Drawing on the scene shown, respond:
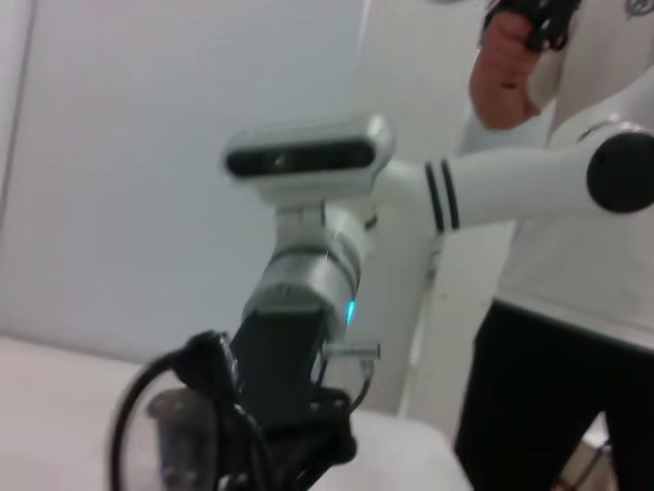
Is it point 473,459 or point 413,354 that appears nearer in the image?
point 473,459

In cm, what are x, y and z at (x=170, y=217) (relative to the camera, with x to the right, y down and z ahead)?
(-19.1, -4.0, 78.9)

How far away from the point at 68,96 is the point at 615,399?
823 mm

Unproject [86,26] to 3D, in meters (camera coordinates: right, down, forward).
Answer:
(-0.280, -0.266, 0.750)

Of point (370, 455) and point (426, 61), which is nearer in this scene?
point (370, 455)

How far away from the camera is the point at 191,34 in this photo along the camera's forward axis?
74.9cm

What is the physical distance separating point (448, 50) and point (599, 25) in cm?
92.7

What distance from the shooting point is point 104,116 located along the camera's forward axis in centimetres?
77.0

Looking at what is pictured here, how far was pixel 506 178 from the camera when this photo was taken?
0.53 meters

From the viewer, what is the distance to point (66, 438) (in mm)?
554

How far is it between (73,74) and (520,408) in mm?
776

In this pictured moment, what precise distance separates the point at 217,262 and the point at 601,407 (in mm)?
582

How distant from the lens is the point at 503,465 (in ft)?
3.18

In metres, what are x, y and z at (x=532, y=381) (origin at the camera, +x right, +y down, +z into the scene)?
(0.315, 0.197, 0.932)

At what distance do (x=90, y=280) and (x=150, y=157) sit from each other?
0.18 metres

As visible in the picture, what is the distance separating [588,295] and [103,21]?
71.9cm

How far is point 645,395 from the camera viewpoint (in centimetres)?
83.1

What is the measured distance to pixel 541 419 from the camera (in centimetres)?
93.5

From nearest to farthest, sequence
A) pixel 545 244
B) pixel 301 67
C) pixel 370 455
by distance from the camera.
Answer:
pixel 370 455, pixel 301 67, pixel 545 244

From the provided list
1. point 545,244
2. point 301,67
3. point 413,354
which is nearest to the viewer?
point 301,67

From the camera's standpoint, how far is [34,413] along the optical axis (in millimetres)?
592

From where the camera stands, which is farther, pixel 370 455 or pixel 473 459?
pixel 473 459

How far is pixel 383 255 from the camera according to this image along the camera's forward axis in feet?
5.54
